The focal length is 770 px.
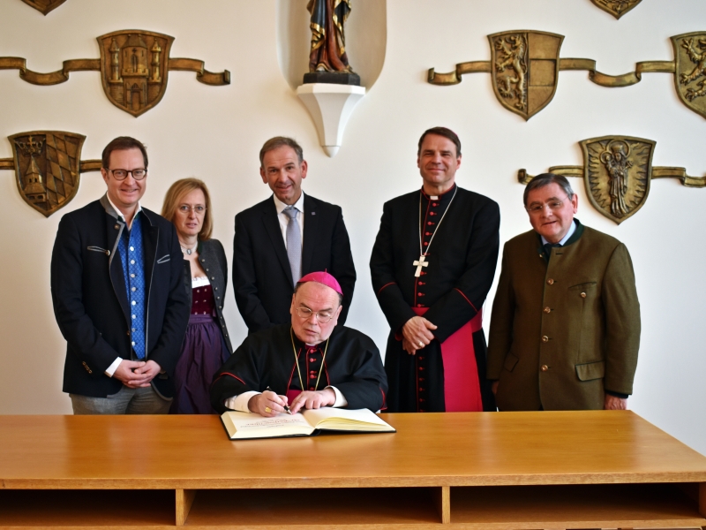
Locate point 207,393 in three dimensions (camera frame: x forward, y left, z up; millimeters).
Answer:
(3602, 683, -604)

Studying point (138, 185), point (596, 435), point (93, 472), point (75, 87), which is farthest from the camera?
point (75, 87)

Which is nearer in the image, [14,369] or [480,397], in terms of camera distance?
[480,397]

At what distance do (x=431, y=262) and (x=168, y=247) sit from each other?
120cm

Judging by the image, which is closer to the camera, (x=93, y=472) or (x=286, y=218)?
(x=93, y=472)

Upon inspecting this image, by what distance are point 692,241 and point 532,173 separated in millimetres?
1128

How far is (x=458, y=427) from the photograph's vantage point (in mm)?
2555

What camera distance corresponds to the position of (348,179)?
477 centimetres

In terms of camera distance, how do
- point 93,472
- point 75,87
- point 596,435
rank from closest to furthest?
point 93,472, point 596,435, point 75,87

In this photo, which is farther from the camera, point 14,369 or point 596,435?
point 14,369

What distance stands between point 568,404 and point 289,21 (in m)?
3.00

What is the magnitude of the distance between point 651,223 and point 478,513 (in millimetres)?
3291

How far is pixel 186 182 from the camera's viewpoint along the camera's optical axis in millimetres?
3746

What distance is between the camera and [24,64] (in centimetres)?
464

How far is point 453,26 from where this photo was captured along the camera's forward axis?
4.75 metres

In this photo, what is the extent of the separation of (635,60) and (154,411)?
359 cm

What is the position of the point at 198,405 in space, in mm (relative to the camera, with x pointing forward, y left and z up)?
(3592, 727, -656)

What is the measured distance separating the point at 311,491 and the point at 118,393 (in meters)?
1.24

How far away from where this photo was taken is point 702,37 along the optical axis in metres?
4.80

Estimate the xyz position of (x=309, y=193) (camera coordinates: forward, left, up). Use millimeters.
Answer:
(4777, 273, 449)

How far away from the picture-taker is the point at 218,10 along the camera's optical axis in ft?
15.3

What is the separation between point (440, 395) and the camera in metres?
3.51

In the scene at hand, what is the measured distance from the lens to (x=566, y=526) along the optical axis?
2094 mm
